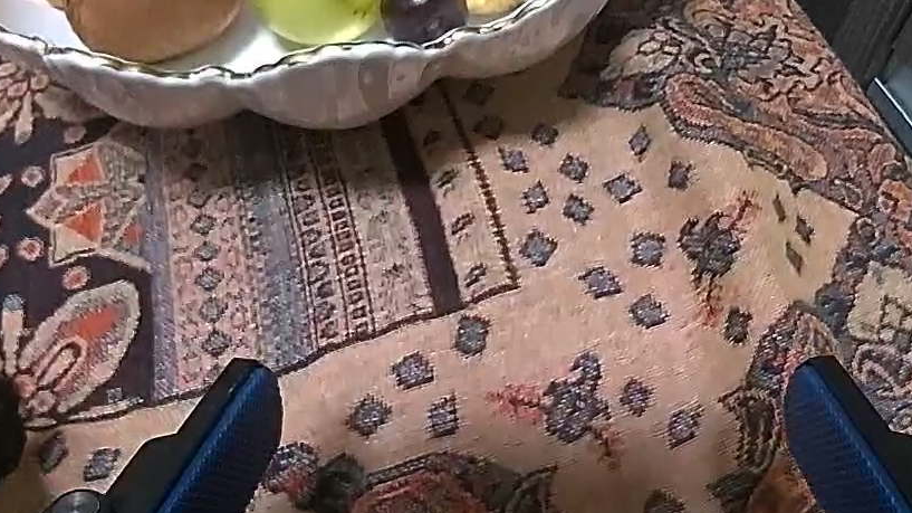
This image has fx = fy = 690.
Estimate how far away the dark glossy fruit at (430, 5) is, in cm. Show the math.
Physical size: about 2.6 cm
Opposite edges: (382, 13), (465, 1)
Apparent size = sqrt((465 - 382)^2 + (13 - 1)^2) = 84 px
Distance = focal length * physical size / apparent size = 690 * 2.6 / 84 = 21.4 cm
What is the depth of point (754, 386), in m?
0.16
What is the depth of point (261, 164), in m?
0.20
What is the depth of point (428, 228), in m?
0.19
